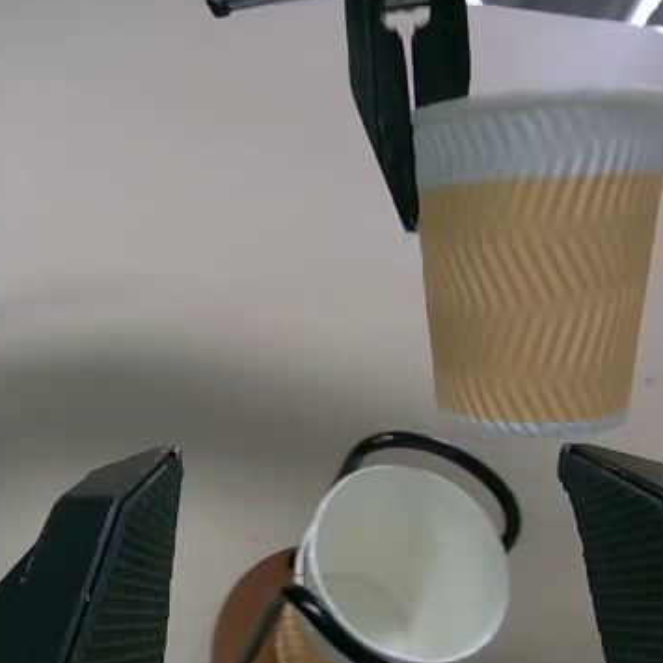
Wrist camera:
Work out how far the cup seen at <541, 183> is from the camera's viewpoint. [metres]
0.175
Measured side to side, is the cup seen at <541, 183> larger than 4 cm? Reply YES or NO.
YES.
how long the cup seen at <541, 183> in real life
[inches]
3.3
